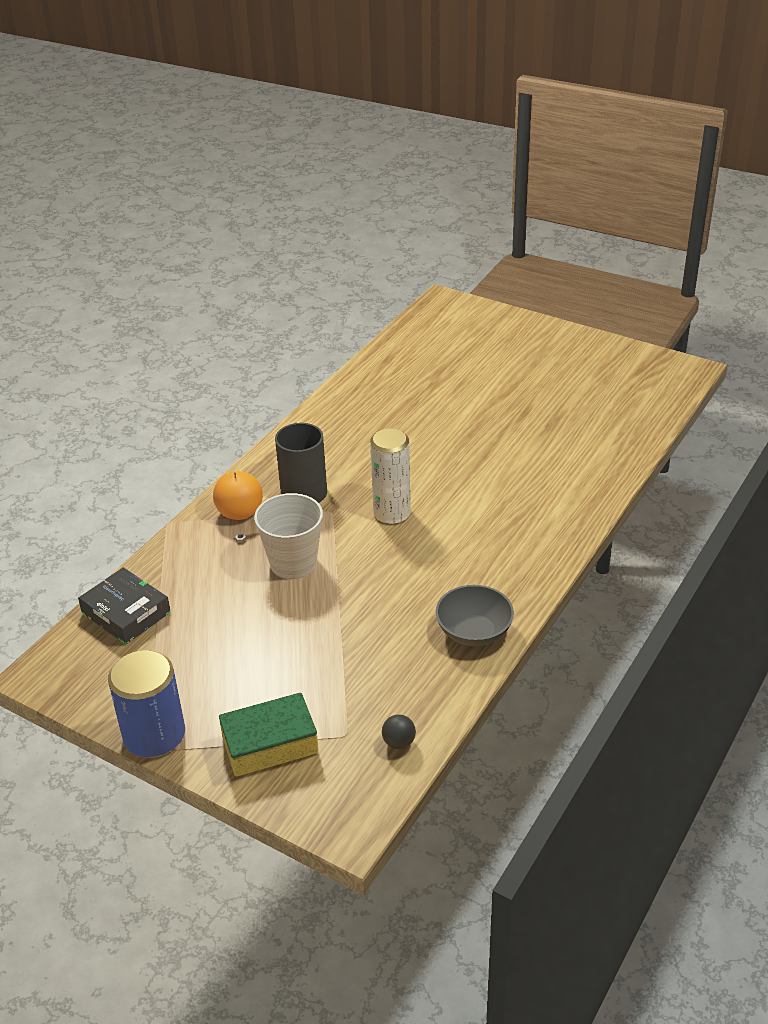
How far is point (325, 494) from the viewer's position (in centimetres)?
181.9

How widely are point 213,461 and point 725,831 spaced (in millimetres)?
1444

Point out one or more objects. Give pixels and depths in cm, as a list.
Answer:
- ball [398, 731]: 143.8 cm
- can [390, 476]: 171.1 cm

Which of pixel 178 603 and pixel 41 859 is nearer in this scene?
pixel 178 603

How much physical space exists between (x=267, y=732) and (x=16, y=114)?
3776 millimetres

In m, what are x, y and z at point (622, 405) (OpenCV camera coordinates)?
(0.375, -0.167, 1.974)

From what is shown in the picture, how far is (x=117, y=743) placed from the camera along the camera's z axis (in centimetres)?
148.2

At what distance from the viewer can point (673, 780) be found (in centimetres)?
180.6

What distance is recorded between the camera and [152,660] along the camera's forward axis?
1.431m

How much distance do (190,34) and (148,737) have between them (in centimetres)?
397.6

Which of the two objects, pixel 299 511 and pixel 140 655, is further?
pixel 299 511

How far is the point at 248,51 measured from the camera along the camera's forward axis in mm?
4707

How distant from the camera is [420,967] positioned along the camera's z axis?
1954mm

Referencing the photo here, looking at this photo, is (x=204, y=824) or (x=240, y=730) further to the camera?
(x=204, y=824)

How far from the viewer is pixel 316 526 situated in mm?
1638

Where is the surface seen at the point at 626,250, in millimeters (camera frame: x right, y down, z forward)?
(710, -766, 3675)

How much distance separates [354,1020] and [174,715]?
72.4 centimetres

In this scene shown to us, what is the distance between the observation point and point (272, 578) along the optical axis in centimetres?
169.1
